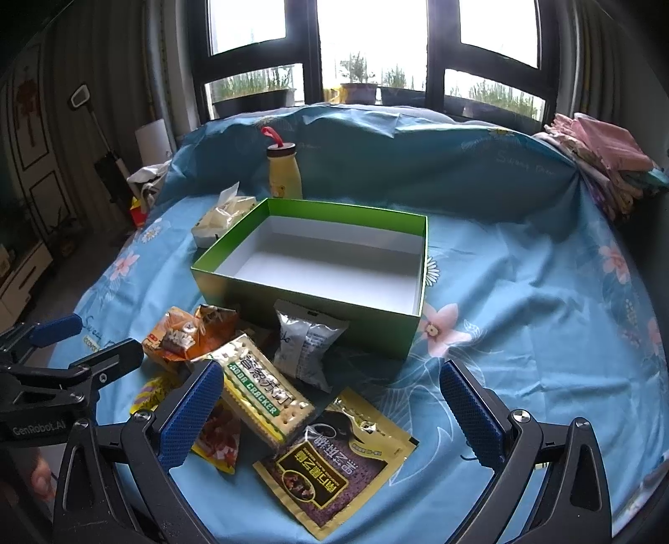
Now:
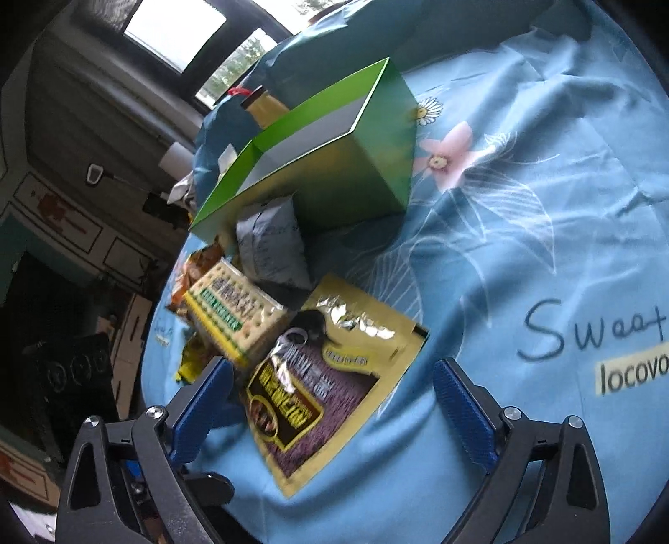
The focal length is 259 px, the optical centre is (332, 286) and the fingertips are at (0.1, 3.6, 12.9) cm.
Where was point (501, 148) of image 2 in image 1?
[474, 339]
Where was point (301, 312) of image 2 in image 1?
[327, 411]
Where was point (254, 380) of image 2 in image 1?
[287, 457]
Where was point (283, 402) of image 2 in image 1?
[320, 475]
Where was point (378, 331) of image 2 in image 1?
[387, 437]
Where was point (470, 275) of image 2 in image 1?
[442, 415]
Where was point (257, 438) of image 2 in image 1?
[287, 500]
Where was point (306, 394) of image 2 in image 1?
[335, 470]
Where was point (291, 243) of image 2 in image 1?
[323, 354]
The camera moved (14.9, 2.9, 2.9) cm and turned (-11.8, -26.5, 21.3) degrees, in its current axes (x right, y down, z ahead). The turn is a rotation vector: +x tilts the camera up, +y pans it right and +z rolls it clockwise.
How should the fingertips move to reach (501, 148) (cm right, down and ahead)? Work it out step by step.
Same point in image 1: (474, 339)
Lens distortion: significant, but it mostly cancels in the depth
Without the rotation = (474, 339) rotated by (11.8, 26.5, -21.3) degrees = (708, 183)
Shift in x = 708 - 501 = 207 px
Pixels from centre = 708 - 332 = 376 px
Depth = (focal length * move right - pixels from centre * move ahead) / shift = (259 * 14.9 - 376 * 2.9) / 207 = (3859.1 - 1090.4) / 207 = 2768.7 / 207 = 13.4 cm
Right of the camera: about 11.9 cm
Down from the camera: about -9.7 cm
Offset = (right, down, depth) - fingertips = (11.9, -9.7, 13.4) - (0.1, 3.6, 12.9) = (11.8, -13.3, 0.5) cm
Would closing now pinch that exact spot? no
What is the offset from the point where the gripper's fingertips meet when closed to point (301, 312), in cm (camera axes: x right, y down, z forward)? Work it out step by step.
Same point in image 1: (327, 411)
Lens distortion: small
Without the rotation = (327, 411) rotated by (11.8, 26.5, -21.3) degrees = (489, 333)
Shift in x = 489 - 301 = 188 px
Pixels from centre = 489 - 332 = 157 px
Depth = (focal length * move right - pixels from centre * move ahead) / shift = (259 * 14.9 - 157 * 2.9) / 188 = (3859.1 - 455.3) / 188 = 3403.8 / 188 = 18.1 cm
Right of the camera = (x - centre x) * depth / focal length = (301 - 332) * 18.1 / 259 = -2.2 cm
Down from the camera = (y - centre y) * depth / focal length = (312 - 286) * 18.1 / 259 = 1.8 cm
Offset = (right, down, depth) - fingertips = (-2.2, 1.8, 18.1) - (0.1, 3.6, 12.9) = (-2.3, -1.8, 5.2) cm
Would closing now pinch that exact spot? no
